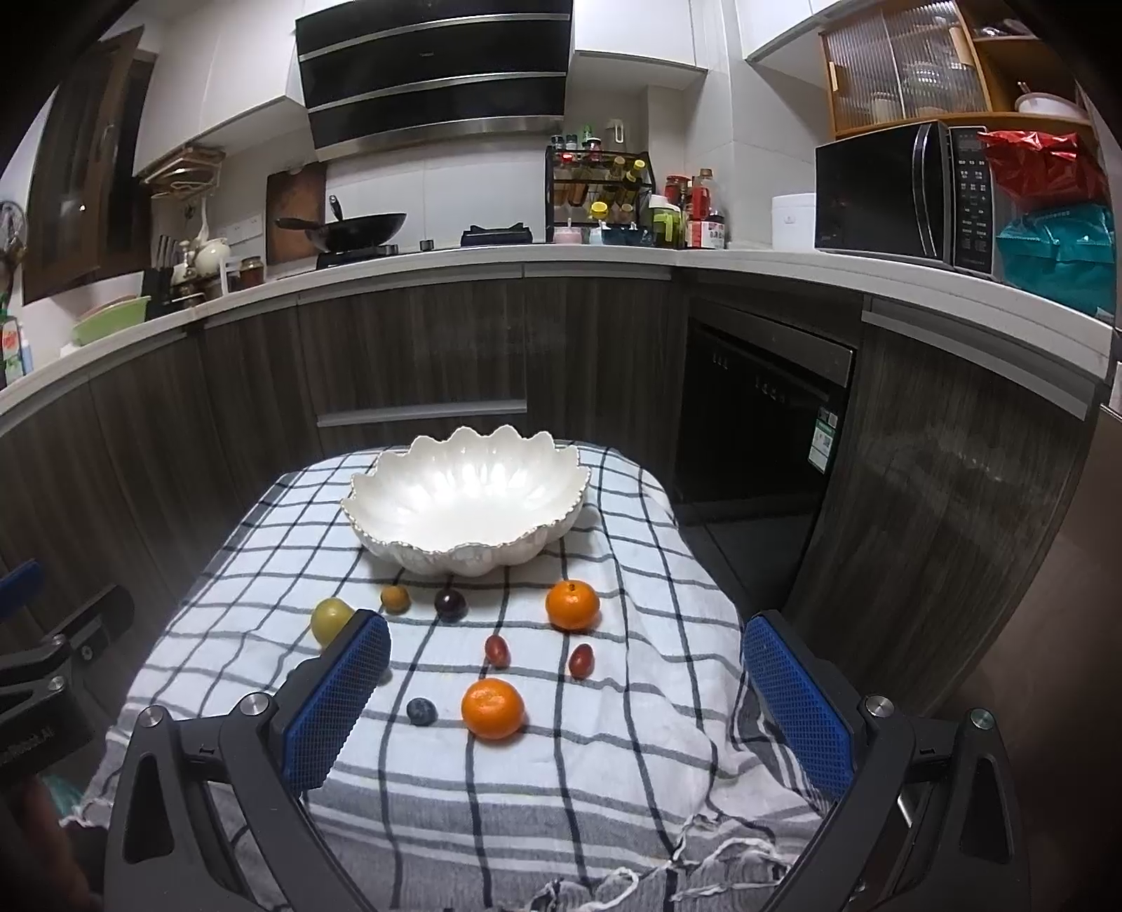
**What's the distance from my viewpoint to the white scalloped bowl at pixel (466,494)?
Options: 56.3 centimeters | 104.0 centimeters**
56.3 centimeters

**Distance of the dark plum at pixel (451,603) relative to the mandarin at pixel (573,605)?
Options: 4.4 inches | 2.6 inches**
4.4 inches

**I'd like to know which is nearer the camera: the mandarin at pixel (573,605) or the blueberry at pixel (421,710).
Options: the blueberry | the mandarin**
the blueberry

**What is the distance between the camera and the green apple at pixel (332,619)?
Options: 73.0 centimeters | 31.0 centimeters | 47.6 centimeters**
31.0 centimeters

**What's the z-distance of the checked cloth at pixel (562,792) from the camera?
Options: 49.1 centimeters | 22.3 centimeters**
22.3 centimeters

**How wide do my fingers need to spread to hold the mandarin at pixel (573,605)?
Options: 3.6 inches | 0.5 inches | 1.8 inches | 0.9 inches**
1.8 inches

